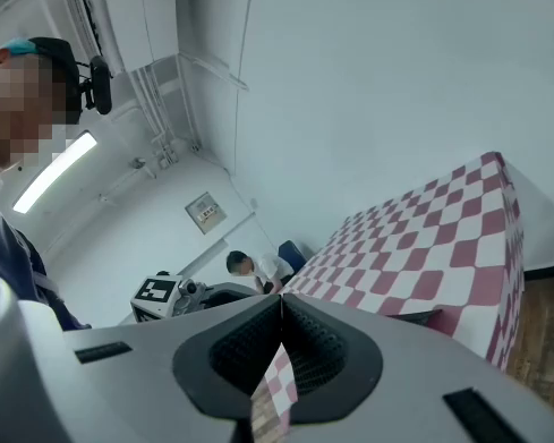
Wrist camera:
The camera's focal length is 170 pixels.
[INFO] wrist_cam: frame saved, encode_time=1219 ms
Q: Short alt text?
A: Tilted gripper view of a white-walled room
Q: How far is the marker cube at (158,289) from me, looking through this camera in inches?
A: 8.6 in
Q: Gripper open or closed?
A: Closed, or nearly so
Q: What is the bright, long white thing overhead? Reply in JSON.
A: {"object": "ceiling light"}
Q: Is the surface at (223,279) or the worktop at (431,239) the nearer one?
A: the worktop at (431,239)
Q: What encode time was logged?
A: The logged encode time was 1219 ms.
Q: Estimate depth: the surface at (339,154). Answer in inches.
A: 36.9 in
